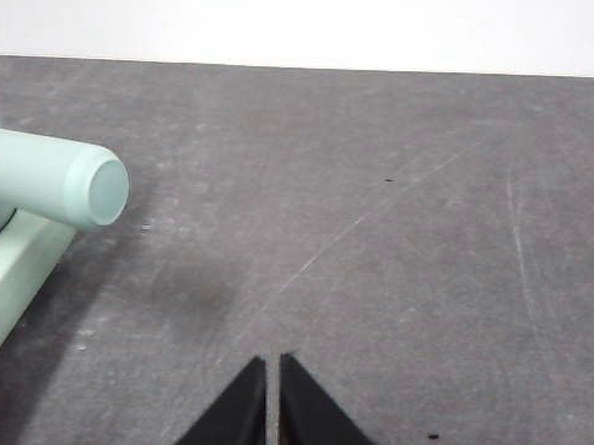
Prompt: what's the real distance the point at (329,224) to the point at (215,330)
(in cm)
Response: approx 12.9 centimeters

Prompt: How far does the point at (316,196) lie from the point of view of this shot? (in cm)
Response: Its depth is about 42.1 centimeters.

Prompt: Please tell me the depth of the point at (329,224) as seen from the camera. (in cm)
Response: It's about 39.0 centimeters away.

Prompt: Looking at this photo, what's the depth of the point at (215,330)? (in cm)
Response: Roughly 29.4 centimeters from the viewpoint.

